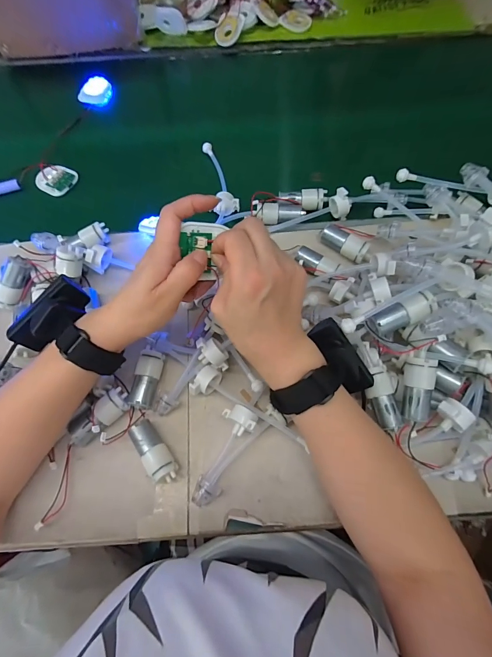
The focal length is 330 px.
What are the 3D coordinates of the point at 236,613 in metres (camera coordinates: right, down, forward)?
(-0.006, 0.182, 0.213)

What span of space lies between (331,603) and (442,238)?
35.8 centimetres

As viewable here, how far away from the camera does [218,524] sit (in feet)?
1.01

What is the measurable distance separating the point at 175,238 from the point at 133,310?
6.7 centimetres

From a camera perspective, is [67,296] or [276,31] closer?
[67,296]

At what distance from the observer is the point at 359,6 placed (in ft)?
2.09

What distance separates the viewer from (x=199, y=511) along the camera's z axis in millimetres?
316

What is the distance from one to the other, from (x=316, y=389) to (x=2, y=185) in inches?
20.87

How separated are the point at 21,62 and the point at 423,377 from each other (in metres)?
0.83

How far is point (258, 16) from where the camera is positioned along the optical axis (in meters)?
0.61

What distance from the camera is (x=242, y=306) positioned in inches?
9.48

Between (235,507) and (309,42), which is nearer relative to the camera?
(235,507)

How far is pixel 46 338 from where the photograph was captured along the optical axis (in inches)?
11.33

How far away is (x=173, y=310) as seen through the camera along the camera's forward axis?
0.902 feet

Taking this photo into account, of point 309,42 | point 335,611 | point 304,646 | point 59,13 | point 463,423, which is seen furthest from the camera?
point 309,42

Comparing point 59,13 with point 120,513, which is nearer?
point 120,513

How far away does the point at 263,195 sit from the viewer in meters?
0.43

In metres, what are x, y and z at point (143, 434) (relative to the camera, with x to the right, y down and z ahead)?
(-0.100, 0.103, 0.325)

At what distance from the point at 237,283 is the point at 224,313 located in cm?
3.0

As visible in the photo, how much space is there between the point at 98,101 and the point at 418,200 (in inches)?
21.35

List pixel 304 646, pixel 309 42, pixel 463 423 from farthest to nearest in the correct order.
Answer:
pixel 309 42 > pixel 463 423 > pixel 304 646

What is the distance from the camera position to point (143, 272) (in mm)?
266

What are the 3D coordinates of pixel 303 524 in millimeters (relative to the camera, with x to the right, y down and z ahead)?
(53, 181, 309)
